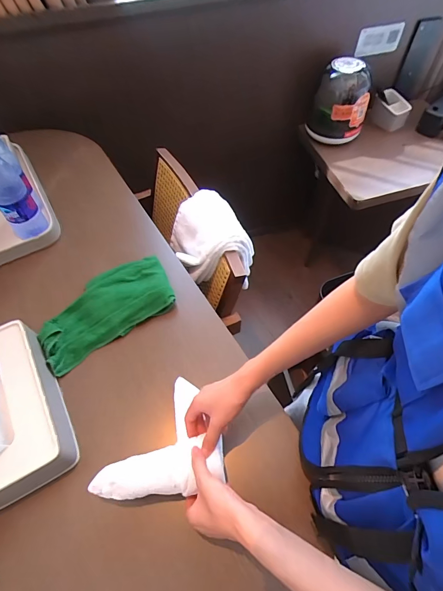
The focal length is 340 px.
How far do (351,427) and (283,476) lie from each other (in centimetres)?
18.0

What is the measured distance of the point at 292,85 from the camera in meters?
1.270

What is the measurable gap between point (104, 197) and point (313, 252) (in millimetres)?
1161

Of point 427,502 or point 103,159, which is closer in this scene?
point 427,502

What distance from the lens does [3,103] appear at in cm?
100.4

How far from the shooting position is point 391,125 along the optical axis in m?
1.283

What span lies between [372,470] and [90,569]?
38.1cm

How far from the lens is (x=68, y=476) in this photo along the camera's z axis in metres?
0.502

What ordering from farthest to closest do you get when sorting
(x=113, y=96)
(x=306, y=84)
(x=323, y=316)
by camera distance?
1. (x=306, y=84)
2. (x=113, y=96)
3. (x=323, y=316)

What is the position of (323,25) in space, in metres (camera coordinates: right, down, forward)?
(0.330, -0.875, 1.089)

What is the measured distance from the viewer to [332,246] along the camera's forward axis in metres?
1.728

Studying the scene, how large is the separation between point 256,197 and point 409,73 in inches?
30.32

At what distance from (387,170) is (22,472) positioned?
4.267 ft

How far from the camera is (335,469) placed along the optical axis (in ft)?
1.223

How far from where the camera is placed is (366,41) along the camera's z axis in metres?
1.193

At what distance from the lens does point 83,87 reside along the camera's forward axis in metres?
1.060

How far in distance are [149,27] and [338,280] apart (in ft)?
3.336

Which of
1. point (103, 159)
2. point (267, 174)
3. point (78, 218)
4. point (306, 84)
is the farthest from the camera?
point (267, 174)

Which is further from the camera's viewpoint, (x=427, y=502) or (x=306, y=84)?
(x=306, y=84)

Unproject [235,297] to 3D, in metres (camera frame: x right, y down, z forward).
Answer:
(0.030, 0.004, 0.738)

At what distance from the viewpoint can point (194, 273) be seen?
747 mm

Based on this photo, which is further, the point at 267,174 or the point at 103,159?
the point at 267,174

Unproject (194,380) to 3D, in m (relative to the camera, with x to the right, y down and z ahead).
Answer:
(-0.048, 0.151, 0.597)
